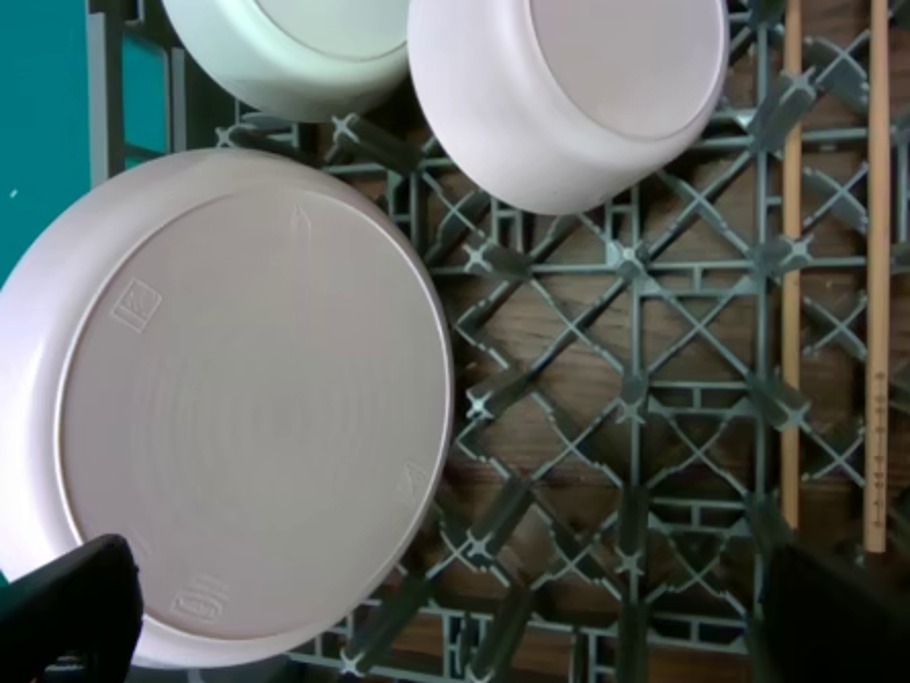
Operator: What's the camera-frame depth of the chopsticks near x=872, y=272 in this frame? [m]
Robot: 0.263
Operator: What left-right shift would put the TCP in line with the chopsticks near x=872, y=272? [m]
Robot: 0.167 to the right
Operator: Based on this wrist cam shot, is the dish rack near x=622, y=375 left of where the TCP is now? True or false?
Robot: false
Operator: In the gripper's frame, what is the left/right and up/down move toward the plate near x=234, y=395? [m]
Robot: 0.071 to the left, 0.037 down
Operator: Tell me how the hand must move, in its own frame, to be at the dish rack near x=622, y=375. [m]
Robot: 0.077 to the right, 0.073 down, 0.197 forward
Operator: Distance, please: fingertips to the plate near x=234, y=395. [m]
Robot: 0.140
